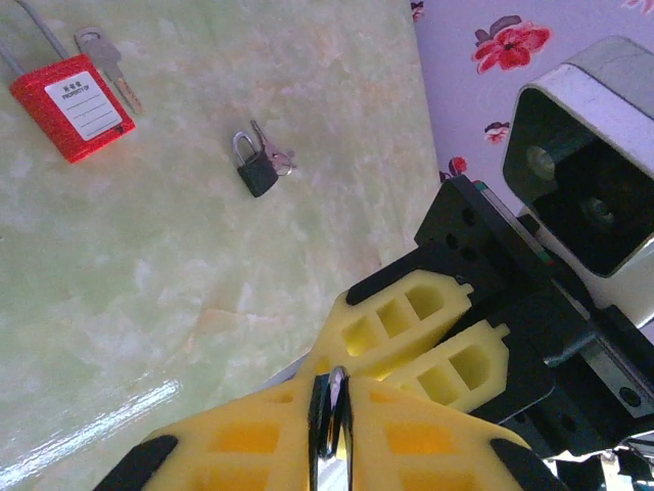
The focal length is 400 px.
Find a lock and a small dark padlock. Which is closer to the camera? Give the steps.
Lock: at (64, 96), depth ≈ 20.6 cm
Small dark padlock: at (258, 173), depth ≈ 33.0 cm
Compare the depths: 20.6 < 33.0
Answer: lock
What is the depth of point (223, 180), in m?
0.312
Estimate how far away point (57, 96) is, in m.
0.204
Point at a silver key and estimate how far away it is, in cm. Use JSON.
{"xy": [92, 41], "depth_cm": 24.0}
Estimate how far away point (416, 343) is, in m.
0.121
